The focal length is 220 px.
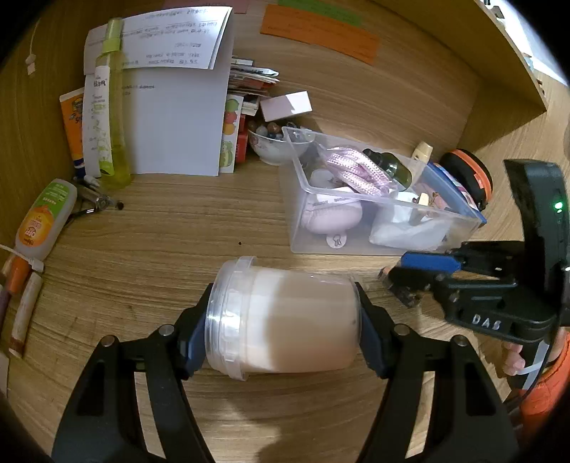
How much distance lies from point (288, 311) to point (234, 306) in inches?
0.91

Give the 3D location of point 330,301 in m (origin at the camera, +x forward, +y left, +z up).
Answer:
(0.095, -0.021, -0.032)

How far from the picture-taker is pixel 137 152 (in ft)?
0.75

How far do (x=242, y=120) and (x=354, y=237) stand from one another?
19.6cm

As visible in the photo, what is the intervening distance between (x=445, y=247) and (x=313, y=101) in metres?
0.32

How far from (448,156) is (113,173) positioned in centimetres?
63.0

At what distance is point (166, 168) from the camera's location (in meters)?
0.26

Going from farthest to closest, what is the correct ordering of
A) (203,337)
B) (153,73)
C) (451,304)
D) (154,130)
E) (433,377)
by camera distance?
(154,130)
(153,73)
(433,377)
(451,304)
(203,337)

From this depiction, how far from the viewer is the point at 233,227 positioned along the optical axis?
8.38 inches

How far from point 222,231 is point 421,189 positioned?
0.34 metres

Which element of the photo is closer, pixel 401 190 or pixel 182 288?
pixel 182 288

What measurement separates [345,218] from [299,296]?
10.4cm

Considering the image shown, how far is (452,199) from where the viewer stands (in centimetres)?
33.1

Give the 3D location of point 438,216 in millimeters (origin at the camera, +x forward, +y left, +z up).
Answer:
(191, -164, 15)

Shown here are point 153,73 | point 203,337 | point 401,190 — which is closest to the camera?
point 203,337

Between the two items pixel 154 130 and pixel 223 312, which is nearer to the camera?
pixel 223 312

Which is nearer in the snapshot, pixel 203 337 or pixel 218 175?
pixel 203 337

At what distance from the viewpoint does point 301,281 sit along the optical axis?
0.10 meters

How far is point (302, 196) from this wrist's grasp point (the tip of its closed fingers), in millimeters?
69

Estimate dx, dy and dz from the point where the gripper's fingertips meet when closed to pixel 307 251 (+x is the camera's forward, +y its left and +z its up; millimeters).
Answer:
(74, -22, 15)

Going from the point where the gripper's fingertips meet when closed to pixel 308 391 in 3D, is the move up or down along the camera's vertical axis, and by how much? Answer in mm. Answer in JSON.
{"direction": "down", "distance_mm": 69}

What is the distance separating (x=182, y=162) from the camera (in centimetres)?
25.6

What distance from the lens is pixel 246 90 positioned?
0.23 m

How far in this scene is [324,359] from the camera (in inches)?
3.39

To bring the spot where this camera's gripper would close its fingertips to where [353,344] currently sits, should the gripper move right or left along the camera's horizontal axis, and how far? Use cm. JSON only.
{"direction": "right", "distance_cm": 3.2}

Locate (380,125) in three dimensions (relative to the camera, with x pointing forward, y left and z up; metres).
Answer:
(0.379, -0.196, 0.214)

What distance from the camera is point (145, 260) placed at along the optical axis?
15.8 cm
